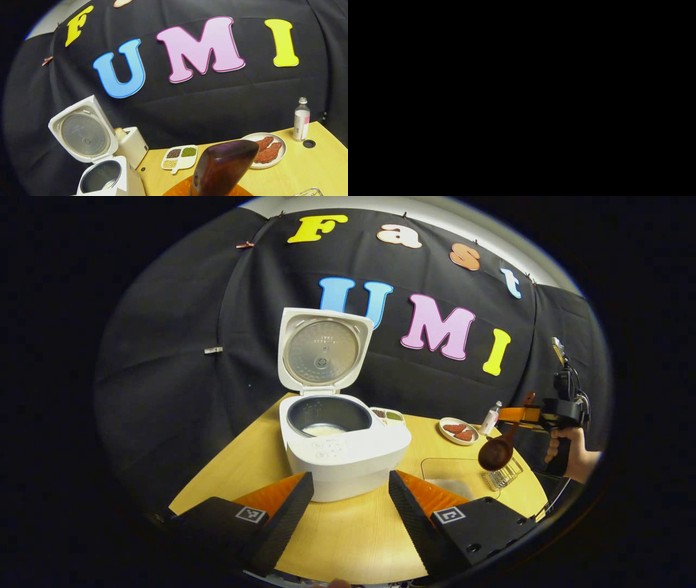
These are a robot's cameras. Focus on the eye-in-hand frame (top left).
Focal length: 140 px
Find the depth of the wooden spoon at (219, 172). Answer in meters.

0.057 m.

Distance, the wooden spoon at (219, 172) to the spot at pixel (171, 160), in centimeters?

51.8 cm or so.

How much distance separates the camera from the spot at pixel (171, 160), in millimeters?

That's 511 mm.

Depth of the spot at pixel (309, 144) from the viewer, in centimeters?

Maybe 28.6 cm.

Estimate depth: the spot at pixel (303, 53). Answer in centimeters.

Maybe 44.7 cm.

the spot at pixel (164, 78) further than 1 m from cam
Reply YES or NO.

NO

